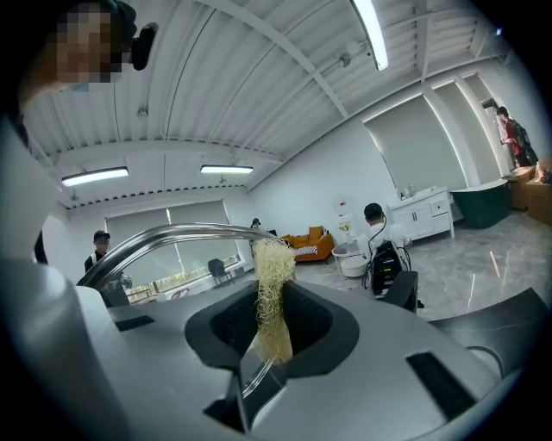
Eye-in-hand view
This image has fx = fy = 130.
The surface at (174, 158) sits 77.5 inches from the camera.
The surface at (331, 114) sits 84.1 inches from the camera.
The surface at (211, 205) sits 152.4 inches from the camera.
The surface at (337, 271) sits 80.3 inches from the camera.
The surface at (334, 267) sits 88.1 inches from the camera.
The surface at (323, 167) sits 110.1 inches from the camera.
